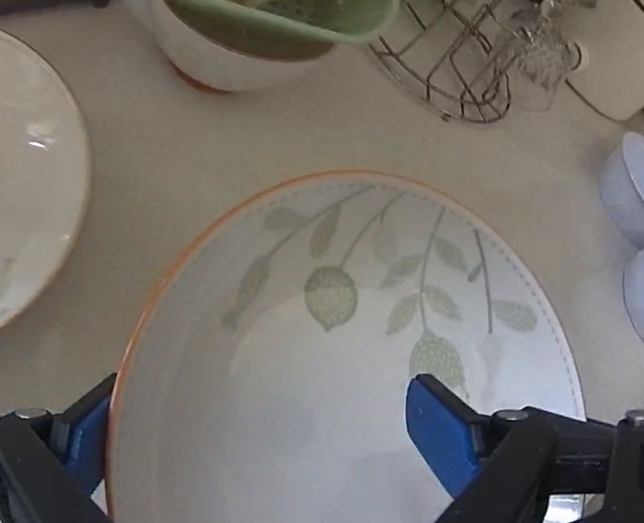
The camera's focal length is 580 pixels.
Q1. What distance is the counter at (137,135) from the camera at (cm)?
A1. Its depth is about 30.0 centimeters.

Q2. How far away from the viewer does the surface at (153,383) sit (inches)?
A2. Around 5.5 inches.

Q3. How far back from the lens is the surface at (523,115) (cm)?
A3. About 50.5 centimeters.

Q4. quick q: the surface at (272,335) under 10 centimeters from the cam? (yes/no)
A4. No.

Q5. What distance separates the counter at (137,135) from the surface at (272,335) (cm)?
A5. The distance is about 17.5 centimeters.

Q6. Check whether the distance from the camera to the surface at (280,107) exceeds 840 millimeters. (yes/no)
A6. No.

